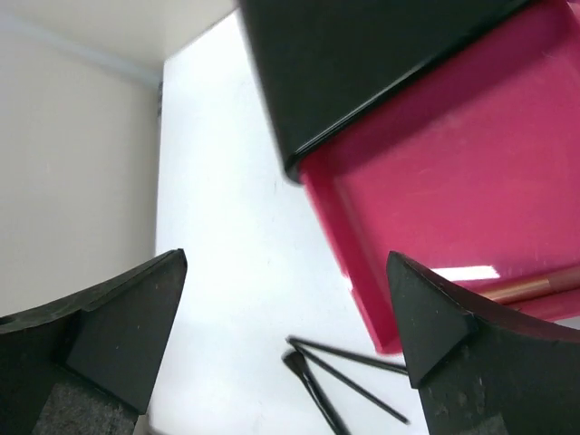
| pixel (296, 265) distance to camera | 18 inches |
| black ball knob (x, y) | black ball knob not visible |
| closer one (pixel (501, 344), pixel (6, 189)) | pixel (501, 344) |
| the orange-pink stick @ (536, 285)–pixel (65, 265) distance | 27 inches |
